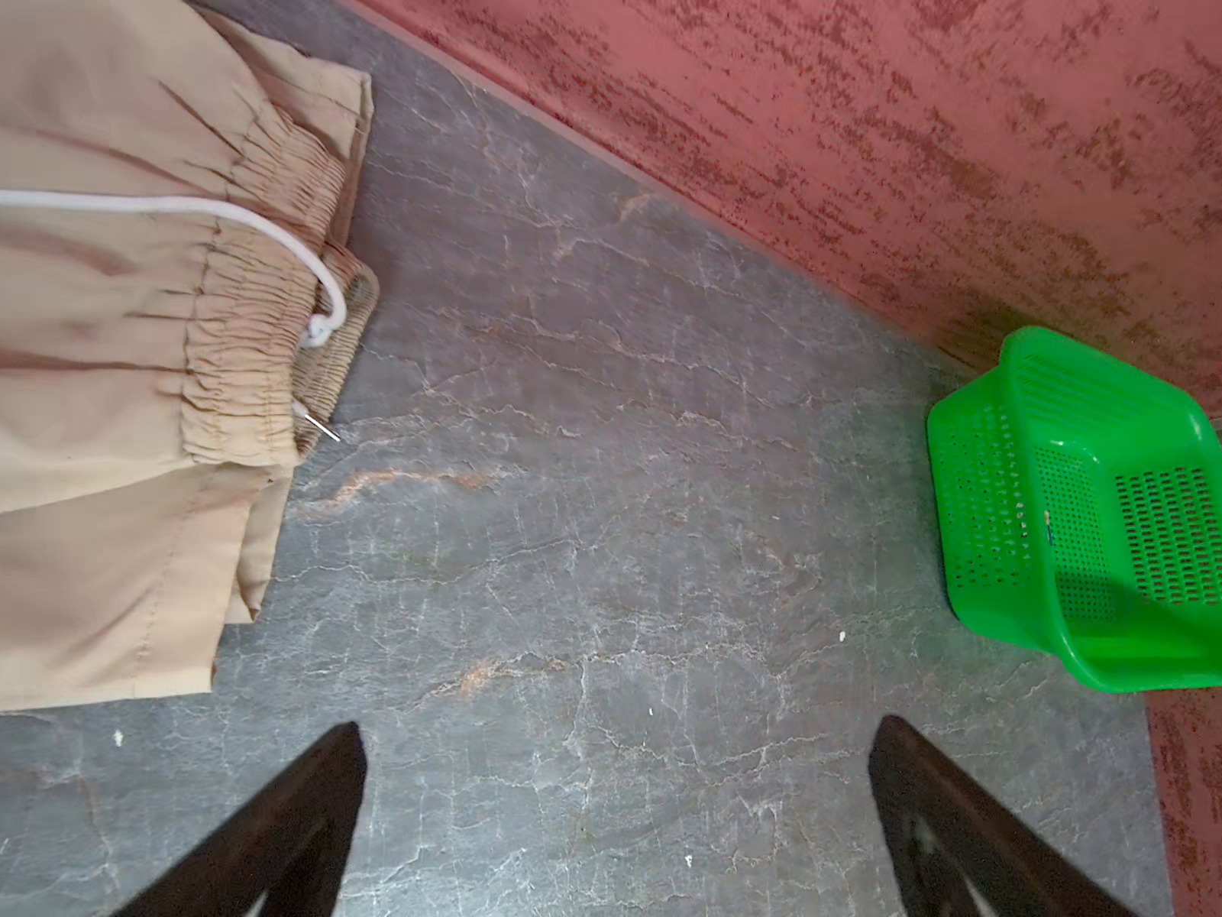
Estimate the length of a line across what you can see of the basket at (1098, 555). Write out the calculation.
Actual size ~ 26.6 cm
Opposite edges: (1074, 341), (1119, 691)
Size in the image = sqrt((1119 - 1074)**2 + (691 - 341)**2) = 353 px
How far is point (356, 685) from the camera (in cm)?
25.0
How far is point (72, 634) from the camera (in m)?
0.193
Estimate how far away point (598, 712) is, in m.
0.298
